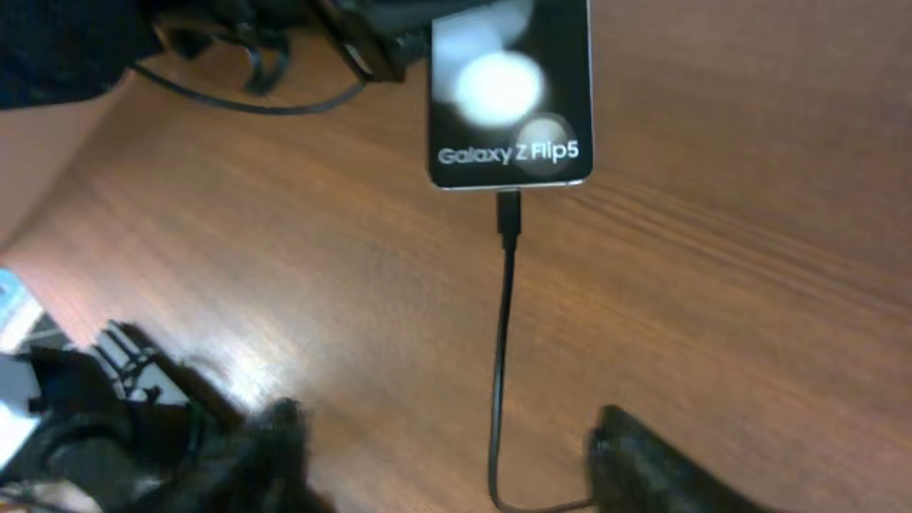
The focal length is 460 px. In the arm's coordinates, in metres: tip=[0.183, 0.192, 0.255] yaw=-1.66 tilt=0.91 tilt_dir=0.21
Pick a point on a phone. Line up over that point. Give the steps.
Phone: pixel (510, 47)
Where the gripper would land: (584, 454)
Offset right in the picture ≈ 0.007 m, after correcting for the viewing angle (in raw pixels, the point is left of the landing spot)
Offset up in the picture ≈ 0.160 m
Picture right, in the arm's axes = (cos(yaw), sin(yaw)) = (cos(-1.66), sin(-1.66)) = (-0.089, -0.996)
Picture up, in the arm's axes = (-sin(yaw), cos(yaw)) = (0.996, -0.089)
Move = offset right × picture right + offset up × picture up = 0.007 × (-0.089, -0.996) + 0.160 × (0.996, -0.089) = (0.159, -0.021) m
Target = tip + move = (0.183, 0.192) + (0.159, -0.021) = (0.342, 0.171) m
Length of the move = √(0.159² + (-0.021)²) = 0.160 m
Lined up already (within 0.02 m)? 0.160 ≥ 0.02, so no
